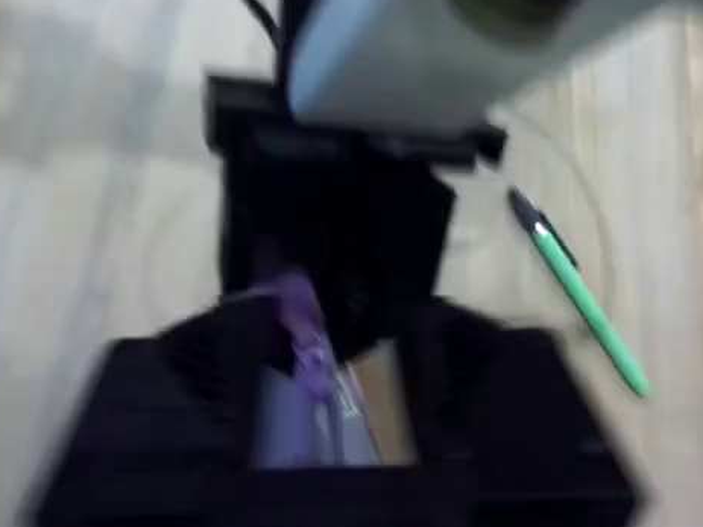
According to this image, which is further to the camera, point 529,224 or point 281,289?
point 529,224

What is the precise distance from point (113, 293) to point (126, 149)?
0.304 feet

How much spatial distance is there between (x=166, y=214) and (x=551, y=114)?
0.881 ft

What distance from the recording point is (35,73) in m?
0.348

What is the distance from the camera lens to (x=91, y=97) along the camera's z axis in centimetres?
34.9

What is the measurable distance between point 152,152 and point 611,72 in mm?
326

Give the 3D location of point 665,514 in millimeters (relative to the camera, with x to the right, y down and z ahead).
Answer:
(179, 143, 326)

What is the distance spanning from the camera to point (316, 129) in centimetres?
16.6

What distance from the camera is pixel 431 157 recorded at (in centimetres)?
17.5

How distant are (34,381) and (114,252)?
0.274 feet

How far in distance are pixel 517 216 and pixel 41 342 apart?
0.298m

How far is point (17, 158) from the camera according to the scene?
33.2cm

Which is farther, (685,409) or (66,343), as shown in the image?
(685,409)

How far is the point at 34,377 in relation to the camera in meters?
0.301

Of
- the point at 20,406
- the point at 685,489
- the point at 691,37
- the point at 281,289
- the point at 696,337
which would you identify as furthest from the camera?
the point at 691,37

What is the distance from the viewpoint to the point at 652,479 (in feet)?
1.085

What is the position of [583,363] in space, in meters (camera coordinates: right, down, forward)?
(0.141, 0.061, 0.345)

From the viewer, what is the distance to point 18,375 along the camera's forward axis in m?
0.300

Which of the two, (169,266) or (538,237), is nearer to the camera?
(169,266)

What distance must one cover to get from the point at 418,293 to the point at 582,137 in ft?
0.776

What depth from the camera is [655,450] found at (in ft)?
1.102

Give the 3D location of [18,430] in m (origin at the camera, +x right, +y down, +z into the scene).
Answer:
(-0.180, 0.090, 0.293)

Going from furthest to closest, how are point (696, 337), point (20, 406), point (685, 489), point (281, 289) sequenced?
1. point (696, 337)
2. point (685, 489)
3. point (20, 406)
4. point (281, 289)
